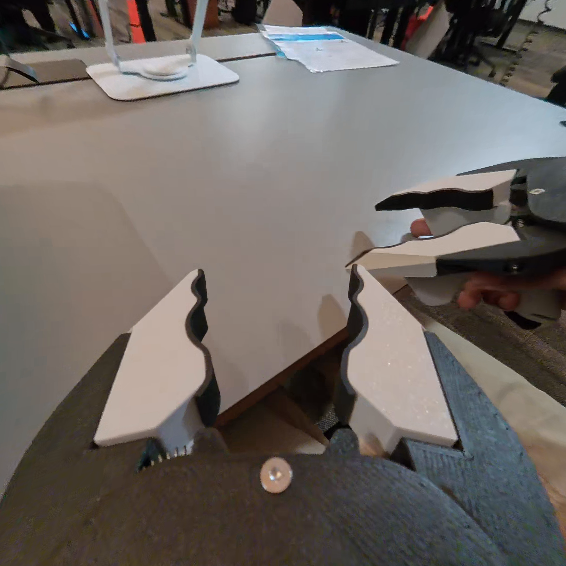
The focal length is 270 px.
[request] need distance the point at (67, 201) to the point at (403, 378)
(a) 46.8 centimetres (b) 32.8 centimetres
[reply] b
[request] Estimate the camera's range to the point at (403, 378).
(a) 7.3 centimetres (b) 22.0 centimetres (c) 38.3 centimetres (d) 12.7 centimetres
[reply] a
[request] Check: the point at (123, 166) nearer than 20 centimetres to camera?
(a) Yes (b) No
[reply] b
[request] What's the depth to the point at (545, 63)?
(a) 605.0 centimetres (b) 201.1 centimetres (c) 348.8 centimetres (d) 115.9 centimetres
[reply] c
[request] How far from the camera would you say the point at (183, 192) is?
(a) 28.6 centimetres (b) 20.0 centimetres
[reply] a
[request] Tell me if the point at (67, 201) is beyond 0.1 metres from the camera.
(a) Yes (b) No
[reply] a
